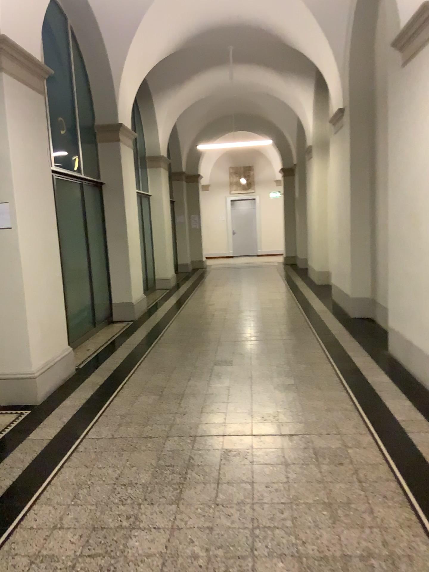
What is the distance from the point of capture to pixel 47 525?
2414 mm

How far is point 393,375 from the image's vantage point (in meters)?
4.27

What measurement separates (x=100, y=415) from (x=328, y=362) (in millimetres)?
2297

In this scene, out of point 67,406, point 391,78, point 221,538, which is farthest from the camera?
point 391,78

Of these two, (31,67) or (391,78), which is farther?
(391,78)

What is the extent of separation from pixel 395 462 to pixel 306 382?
4.83ft

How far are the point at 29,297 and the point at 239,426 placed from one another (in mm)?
2124

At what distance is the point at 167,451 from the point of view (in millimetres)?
3137

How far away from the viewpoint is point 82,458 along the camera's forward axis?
3100 millimetres

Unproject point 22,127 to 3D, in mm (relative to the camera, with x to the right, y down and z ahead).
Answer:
(-1628, -1297, 4047)

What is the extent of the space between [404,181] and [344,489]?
114 inches

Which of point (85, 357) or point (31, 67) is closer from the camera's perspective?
point (31, 67)

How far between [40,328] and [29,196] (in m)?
1.20

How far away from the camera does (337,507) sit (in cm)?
244

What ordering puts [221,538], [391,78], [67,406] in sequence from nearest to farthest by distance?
[221,538] → [67,406] → [391,78]

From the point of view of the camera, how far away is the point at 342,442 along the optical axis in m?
3.12

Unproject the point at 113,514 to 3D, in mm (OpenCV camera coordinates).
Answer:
(-522, 1227, 2490)

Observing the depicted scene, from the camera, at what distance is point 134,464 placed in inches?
117

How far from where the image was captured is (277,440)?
3.20 meters

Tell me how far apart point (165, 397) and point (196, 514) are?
168cm

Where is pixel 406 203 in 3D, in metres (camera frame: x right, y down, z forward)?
(1.74, -0.69, 4.28)

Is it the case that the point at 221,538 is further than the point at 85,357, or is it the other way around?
the point at 85,357

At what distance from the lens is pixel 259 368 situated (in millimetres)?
4719
